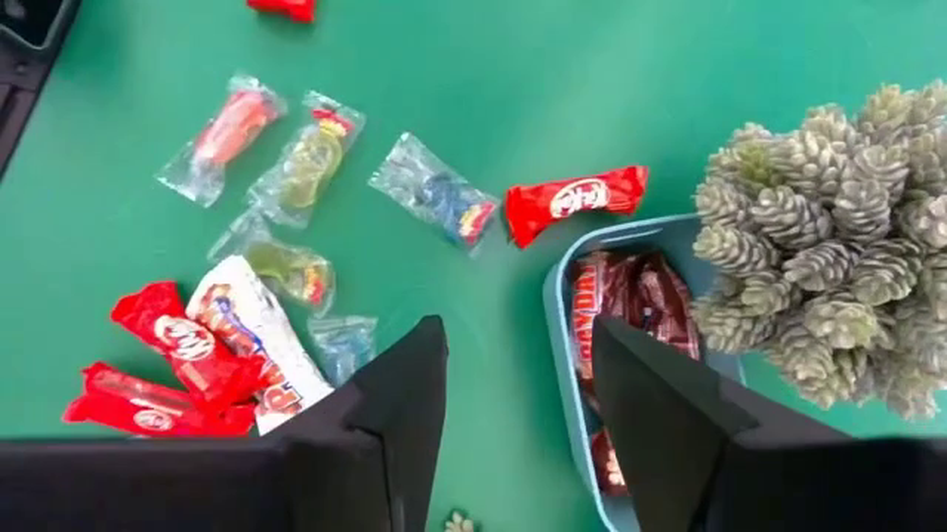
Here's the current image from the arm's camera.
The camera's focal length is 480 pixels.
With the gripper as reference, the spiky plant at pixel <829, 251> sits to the right.
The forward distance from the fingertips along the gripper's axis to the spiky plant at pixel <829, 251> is 8.1cm.
